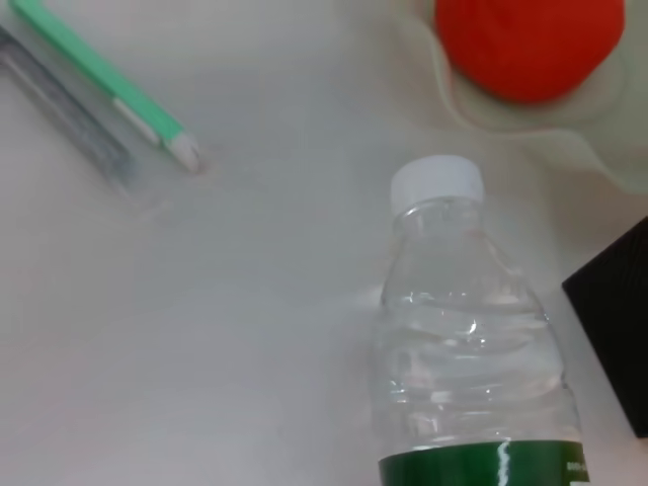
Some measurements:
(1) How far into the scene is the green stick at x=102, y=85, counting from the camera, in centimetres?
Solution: 27.7
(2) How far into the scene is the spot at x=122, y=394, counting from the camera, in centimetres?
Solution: 23.3
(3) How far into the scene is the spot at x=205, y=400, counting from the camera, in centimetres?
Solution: 23.6
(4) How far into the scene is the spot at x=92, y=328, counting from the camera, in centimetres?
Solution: 24.2
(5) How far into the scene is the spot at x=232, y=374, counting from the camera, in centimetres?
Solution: 24.1
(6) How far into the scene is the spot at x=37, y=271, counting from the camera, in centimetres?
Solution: 24.9
